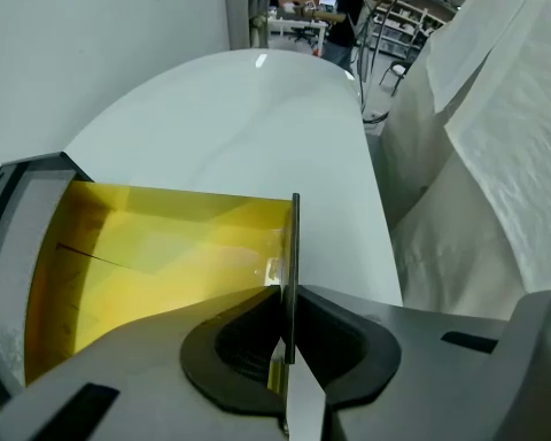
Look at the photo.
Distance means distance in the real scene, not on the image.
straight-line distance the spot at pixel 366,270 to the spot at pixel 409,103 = 28.2cm
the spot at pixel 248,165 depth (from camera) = 15.3cm
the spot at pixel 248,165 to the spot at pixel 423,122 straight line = 26.0cm
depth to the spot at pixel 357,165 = 15.2cm
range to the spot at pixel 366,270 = 11.1cm
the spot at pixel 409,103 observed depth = 19.9cm
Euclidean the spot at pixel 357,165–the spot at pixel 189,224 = 16.5cm
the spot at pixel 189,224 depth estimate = 14.6cm
